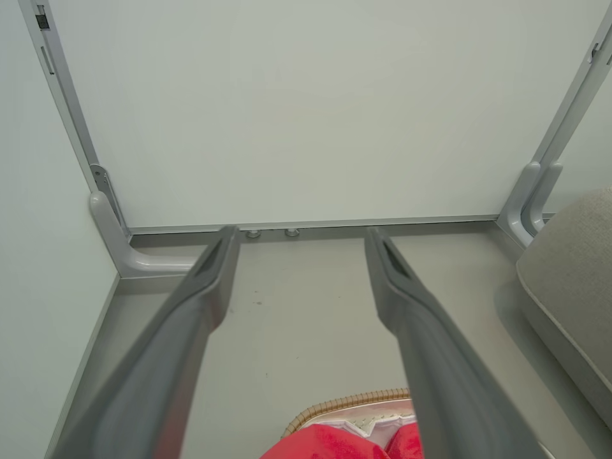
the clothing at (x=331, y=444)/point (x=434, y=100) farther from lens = point (x=434, y=100)
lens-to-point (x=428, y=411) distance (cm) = 7
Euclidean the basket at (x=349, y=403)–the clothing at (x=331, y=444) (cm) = 6
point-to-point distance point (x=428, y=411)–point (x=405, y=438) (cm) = 40
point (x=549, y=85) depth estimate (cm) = 63
